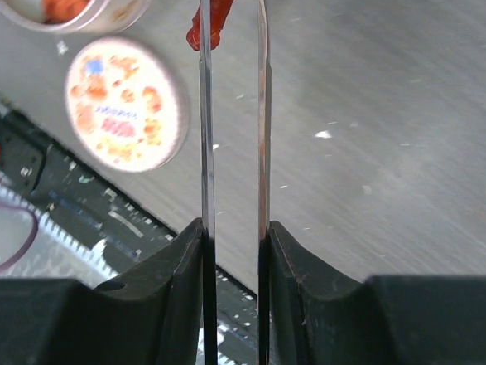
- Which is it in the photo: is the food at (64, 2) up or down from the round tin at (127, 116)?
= up
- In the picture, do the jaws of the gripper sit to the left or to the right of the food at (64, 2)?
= right
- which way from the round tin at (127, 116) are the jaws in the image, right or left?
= right
